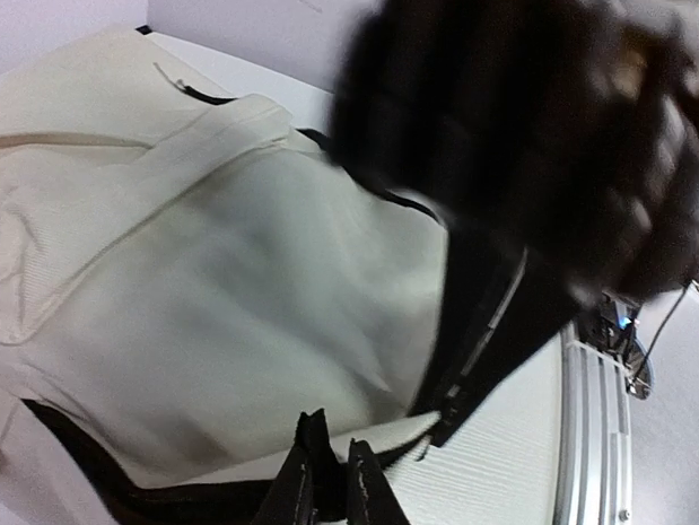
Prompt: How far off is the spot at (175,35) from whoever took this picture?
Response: 54.8cm.

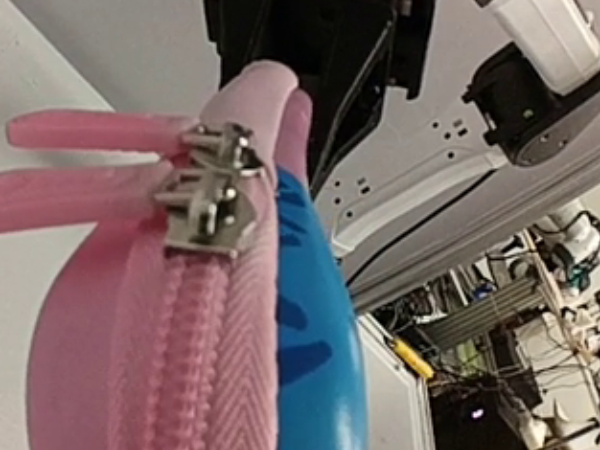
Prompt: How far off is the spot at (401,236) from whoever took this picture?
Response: 88.3cm.

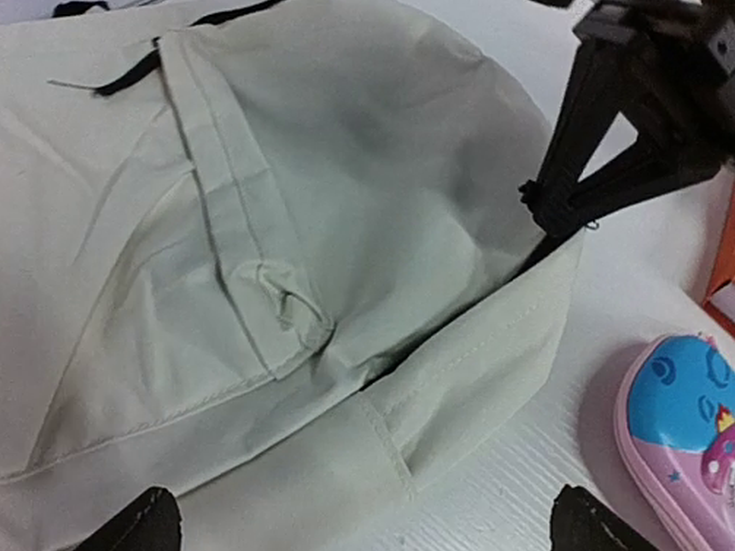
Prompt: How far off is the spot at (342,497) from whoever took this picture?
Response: 18.2cm.

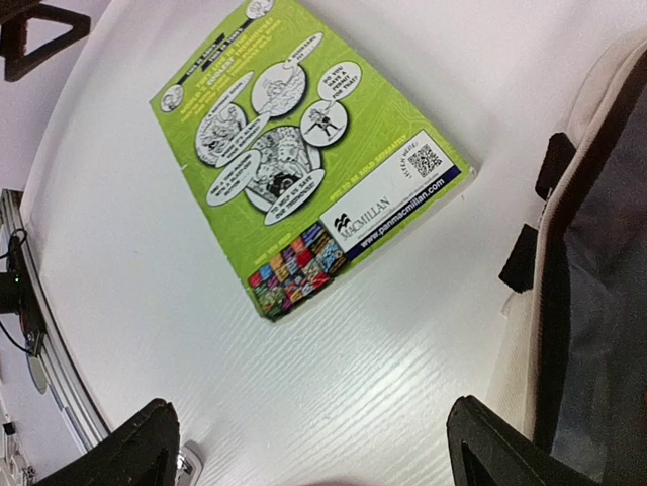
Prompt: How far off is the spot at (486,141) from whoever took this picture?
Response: 16.2cm.

